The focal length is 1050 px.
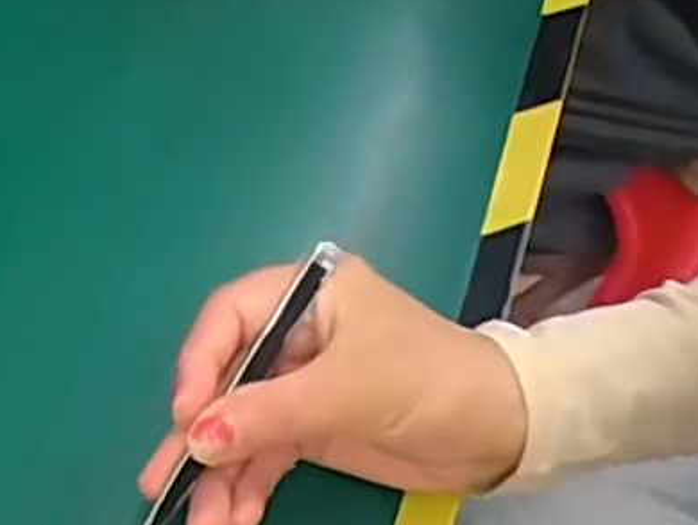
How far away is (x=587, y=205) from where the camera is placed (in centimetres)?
106.3

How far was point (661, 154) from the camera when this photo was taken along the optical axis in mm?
963

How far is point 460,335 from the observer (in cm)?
34.6

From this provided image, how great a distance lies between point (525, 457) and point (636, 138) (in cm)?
63.7

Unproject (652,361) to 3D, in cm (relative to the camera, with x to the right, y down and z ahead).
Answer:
(9.7, 3.1, 36.2)

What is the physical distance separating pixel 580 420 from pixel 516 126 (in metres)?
0.188

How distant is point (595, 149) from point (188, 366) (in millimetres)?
718

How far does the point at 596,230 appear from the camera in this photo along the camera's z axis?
3.638 feet

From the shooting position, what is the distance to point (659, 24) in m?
0.832

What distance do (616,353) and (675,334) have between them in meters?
0.024

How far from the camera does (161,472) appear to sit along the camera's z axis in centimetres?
30.3

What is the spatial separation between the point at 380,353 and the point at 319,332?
0.020m

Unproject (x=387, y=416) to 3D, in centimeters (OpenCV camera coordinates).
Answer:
(1.1, 4.4, 31.6)

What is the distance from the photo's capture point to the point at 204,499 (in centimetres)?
30.6

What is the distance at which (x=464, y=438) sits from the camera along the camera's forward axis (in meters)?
0.329

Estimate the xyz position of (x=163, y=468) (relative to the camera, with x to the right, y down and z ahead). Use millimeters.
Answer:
(-53, 59, 304)

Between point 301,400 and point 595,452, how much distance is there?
109 mm

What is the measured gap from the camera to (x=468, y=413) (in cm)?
32.5
